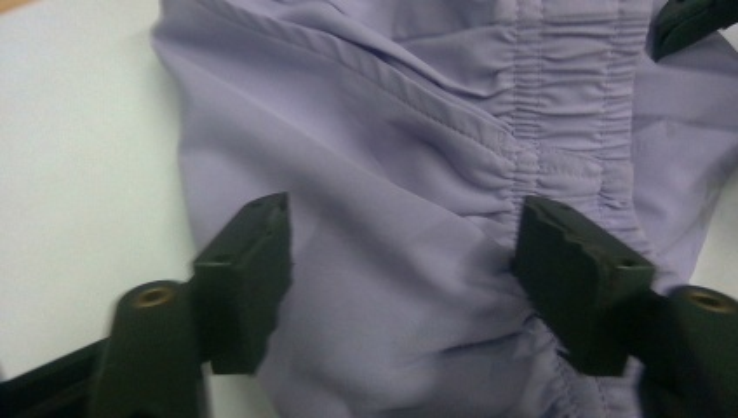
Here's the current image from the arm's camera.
point (444, 128) observed depth: 11.4 cm
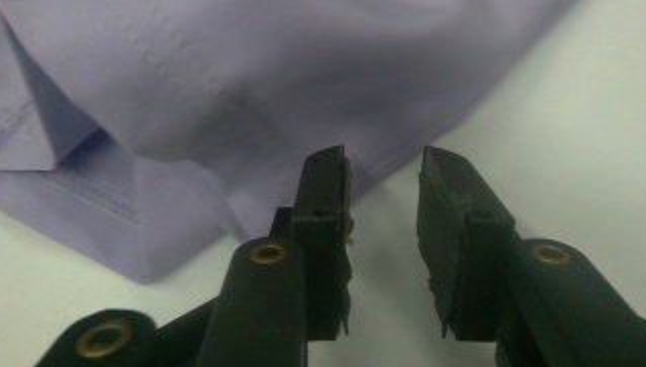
point (347, 355) observed depth: 12.4 cm
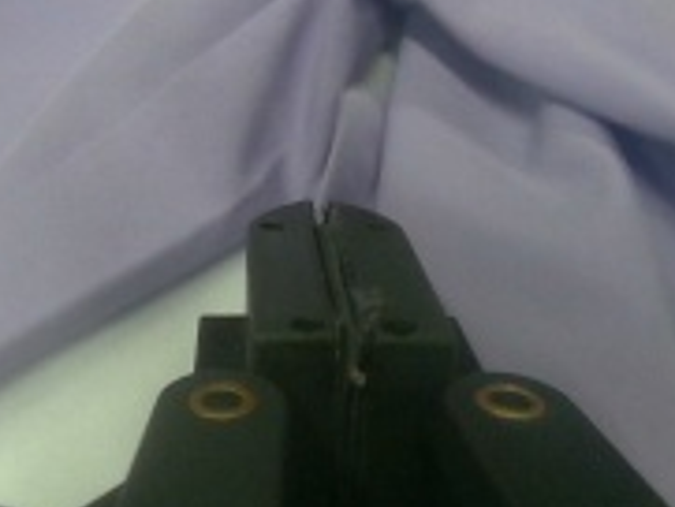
point (587, 449) observed depth: 7.0 cm
